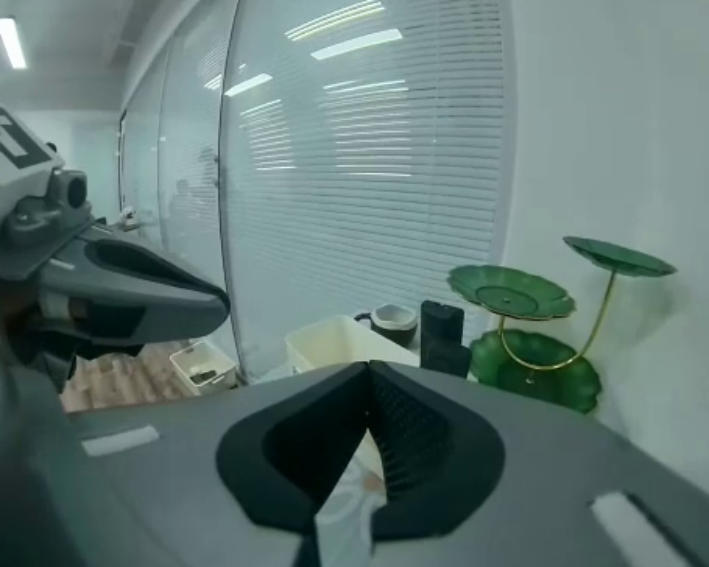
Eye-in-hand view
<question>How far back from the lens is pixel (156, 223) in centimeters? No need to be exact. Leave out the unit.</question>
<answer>167</answer>
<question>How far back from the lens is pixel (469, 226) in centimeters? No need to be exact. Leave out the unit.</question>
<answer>47</answer>
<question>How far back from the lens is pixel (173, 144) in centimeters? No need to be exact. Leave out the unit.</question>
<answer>117</answer>
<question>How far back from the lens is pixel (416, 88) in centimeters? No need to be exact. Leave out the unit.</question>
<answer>42</answer>
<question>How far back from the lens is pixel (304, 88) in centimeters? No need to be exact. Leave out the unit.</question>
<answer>57</answer>
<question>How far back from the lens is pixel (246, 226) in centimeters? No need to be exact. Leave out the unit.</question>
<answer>91</answer>
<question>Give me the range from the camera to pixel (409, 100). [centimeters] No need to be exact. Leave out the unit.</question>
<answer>44</answer>
